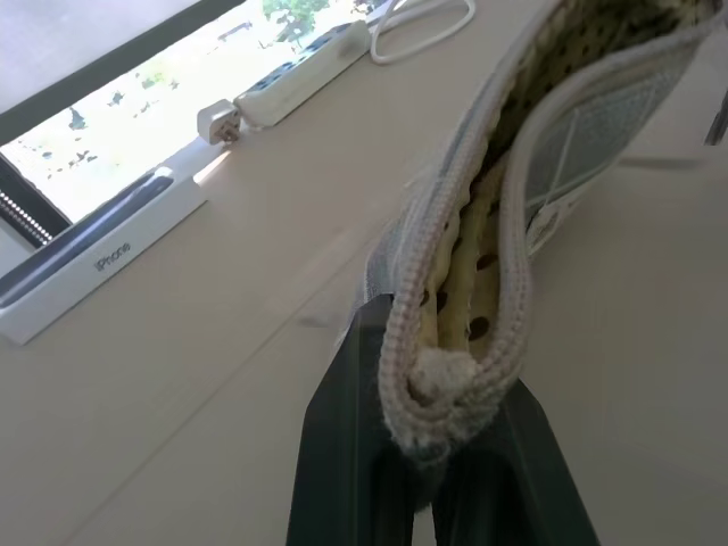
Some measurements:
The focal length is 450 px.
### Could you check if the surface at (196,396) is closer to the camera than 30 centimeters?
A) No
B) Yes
B)

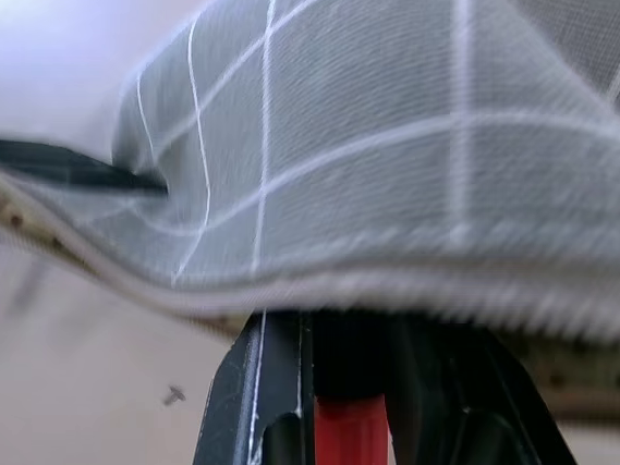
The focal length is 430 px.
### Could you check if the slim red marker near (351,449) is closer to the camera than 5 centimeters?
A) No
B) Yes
A)

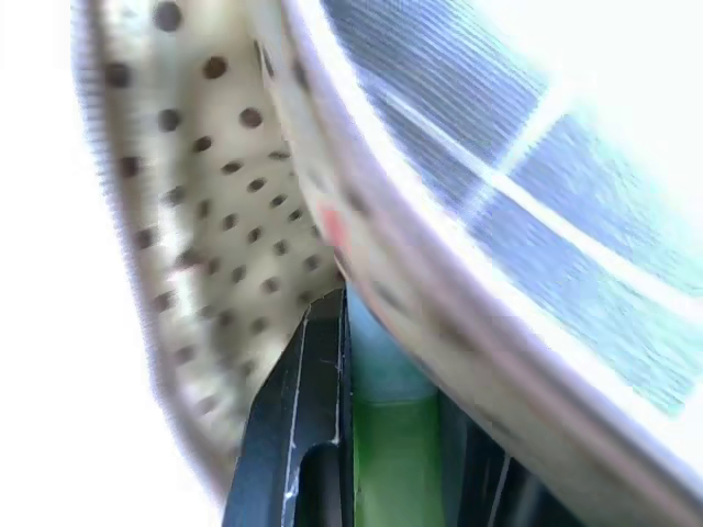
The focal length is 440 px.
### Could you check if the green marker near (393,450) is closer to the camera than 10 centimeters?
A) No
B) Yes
B)

